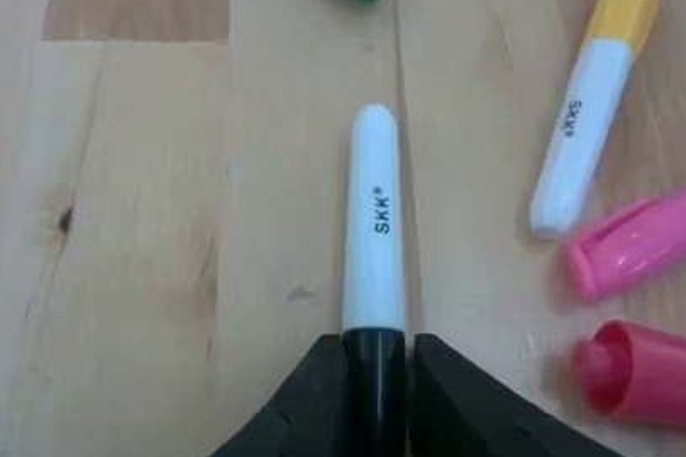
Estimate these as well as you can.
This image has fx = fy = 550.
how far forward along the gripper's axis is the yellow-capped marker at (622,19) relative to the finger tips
1.3in

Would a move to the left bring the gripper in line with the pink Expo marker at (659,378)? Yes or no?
no

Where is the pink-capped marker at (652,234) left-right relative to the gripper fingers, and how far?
right: 2.0in

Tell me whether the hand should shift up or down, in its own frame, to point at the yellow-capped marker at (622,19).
up

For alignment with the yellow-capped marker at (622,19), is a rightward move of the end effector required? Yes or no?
yes

